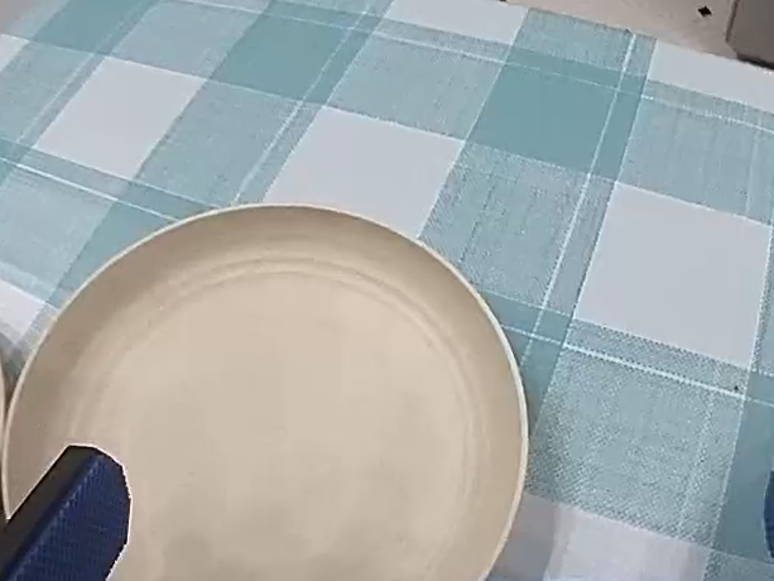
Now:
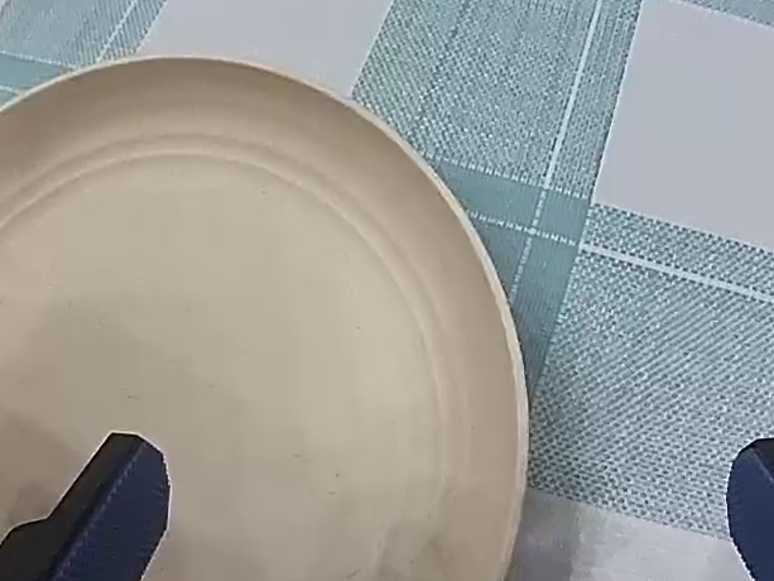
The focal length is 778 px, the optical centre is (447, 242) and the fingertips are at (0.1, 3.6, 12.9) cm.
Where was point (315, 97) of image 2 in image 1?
[397, 239]
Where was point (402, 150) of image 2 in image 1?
[455, 276]
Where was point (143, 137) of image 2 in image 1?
[272, 257]
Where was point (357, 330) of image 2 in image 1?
[419, 390]
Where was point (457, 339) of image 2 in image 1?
[484, 399]
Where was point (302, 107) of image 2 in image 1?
[387, 246]
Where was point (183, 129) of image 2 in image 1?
[303, 255]
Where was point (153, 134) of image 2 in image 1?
[280, 256]
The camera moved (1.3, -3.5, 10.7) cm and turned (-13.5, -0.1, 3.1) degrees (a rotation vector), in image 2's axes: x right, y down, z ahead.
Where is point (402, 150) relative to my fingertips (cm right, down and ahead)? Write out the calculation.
In image 1: (455, 276)
Lens distortion: small
Corrected for the turn = (455, 276) rotated by (13.5, 0.1, -3.1) degrees = (453, 90)
Disparity in y = 90 - 150 = -60 px
Pixels from centre = 90 - 242 = -152 px
Depth = (focal length * move down - pixels from centre * move ahead) / disparity = (778 * (-3.5) - (-152) * 10.7) / (-60) = (-2723 - (-1626.4)) / (-60) = -1096.6 / (-60) = 18.3 cm
Right of the camera = (x - centre x) * depth / focal length = (402 - 447) * 18.3 / 778 = -1.1 cm
Down from the camera = (y - centre y) * depth / focal length = (150 - 242) * 18.3 / 778 = -2.2 cm
Offset = (right, down, depth) - fingertips = (-1.1, -2.2, 18.3) - (0.1, 3.6, 12.9) = (-1.2, -5.8, 5.4) cm
Between the fingers? no
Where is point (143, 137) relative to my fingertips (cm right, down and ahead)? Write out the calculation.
In image 1: (272, 257)
Lens distortion: too large to triangulate
Estimated depth ≈ 21.1 cm
Right of the camera ≈ -8.8 cm
Down from the camera ≈ -3.0 cm
Offset = (right, down, depth) - fingertips = (-8.8, -3.0, 21.1) - (0.1, 3.6, 12.9) = (-8.9, -6.6, 8.2) cm
Between the fingers? no
